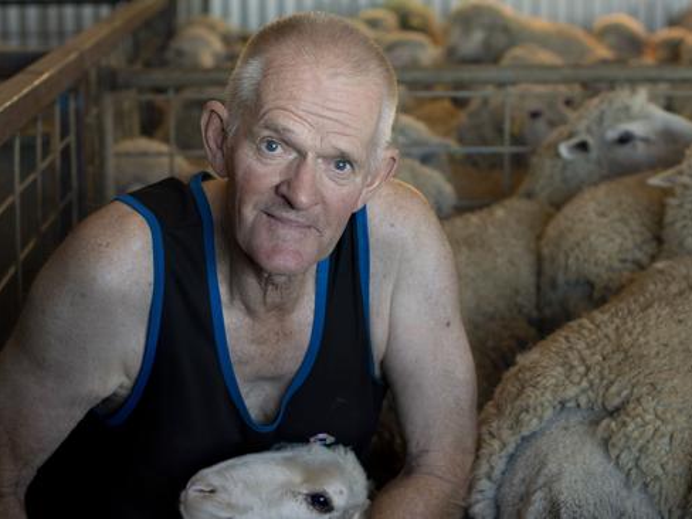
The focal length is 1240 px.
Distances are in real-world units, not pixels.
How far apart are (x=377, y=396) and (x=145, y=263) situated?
57cm

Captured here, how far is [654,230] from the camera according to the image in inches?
138

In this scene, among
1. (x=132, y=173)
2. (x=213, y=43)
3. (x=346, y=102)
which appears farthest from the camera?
(x=213, y=43)

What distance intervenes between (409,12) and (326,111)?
9.75m

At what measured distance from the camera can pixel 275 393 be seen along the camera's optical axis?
228cm

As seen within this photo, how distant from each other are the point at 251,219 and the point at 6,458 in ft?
2.05

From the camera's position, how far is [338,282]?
89.1 inches

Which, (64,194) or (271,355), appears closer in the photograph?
(271,355)

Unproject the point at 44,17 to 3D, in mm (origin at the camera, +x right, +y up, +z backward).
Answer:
(-2764, 2218, -11440)

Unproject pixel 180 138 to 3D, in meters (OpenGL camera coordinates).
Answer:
(-0.79, 0.58, -5.96)

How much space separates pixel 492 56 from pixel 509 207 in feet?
15.5

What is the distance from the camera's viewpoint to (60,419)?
214 centimetres

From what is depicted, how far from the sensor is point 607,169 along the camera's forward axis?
420cm

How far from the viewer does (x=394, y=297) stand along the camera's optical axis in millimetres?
2358

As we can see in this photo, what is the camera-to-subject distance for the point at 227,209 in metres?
2.19

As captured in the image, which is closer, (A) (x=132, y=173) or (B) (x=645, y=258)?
(B) (x=645, y=258)

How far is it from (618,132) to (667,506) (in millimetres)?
2139

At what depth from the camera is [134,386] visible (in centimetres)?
218

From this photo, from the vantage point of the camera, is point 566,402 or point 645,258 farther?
point 645,258

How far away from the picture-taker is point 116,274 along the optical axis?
6.81 feet

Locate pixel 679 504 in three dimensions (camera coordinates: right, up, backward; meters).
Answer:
(0.59, -0.43, -2.20)

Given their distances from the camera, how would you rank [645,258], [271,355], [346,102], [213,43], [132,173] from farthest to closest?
1. [213,43]
2. [132,173]
3. [645,258]
4. [271,355]
5. [346,102]

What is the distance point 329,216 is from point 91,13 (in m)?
11.2
